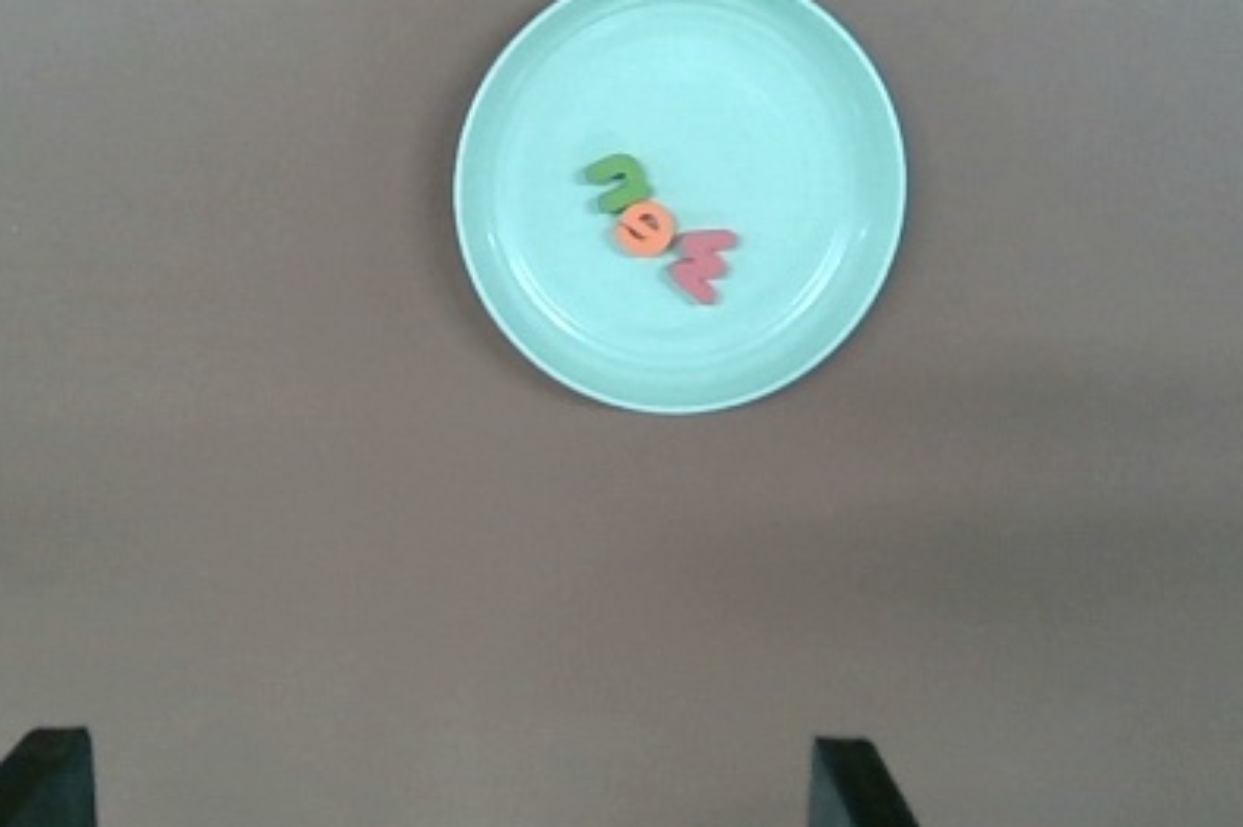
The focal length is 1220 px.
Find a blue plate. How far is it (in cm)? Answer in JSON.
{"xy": [693, 67], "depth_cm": 54.2}
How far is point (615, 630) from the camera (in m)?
0.604
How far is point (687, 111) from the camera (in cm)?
54.6
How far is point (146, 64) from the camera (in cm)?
54.9
